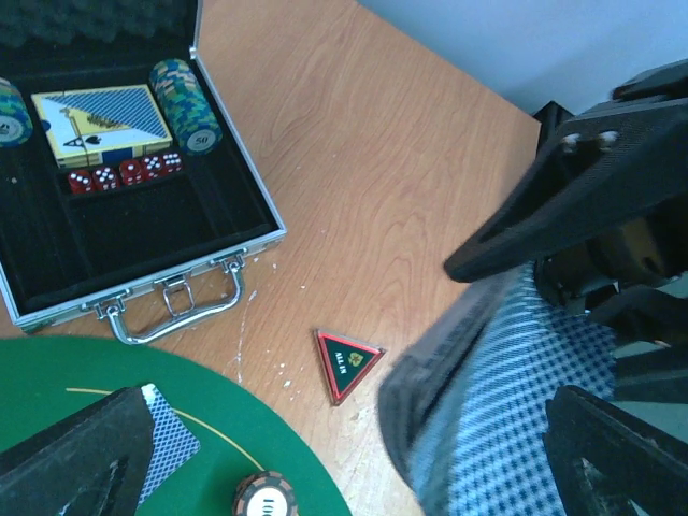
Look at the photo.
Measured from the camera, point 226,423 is 12.6 in away.
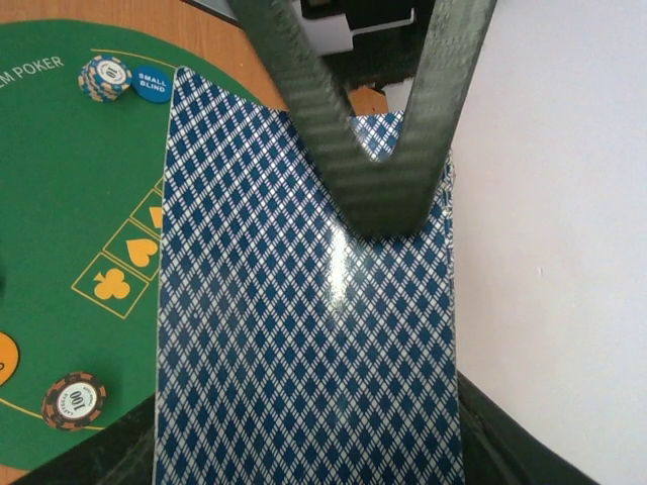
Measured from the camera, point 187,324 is 2.5 in away.
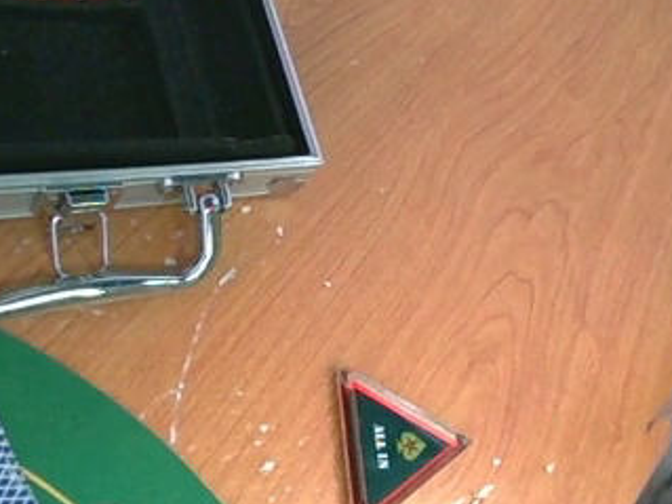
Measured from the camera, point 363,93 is 17.1 in away.
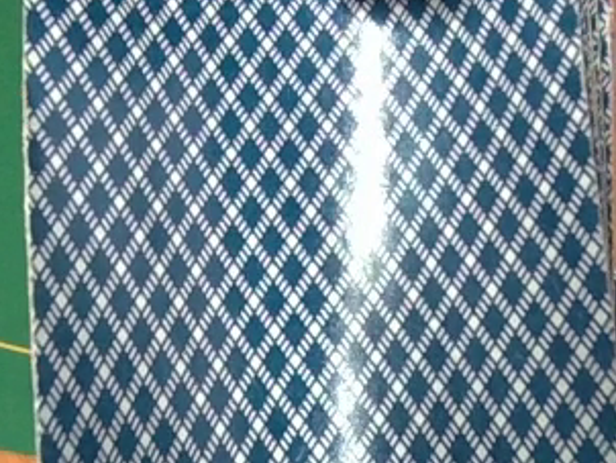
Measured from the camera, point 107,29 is 3.1 in away.
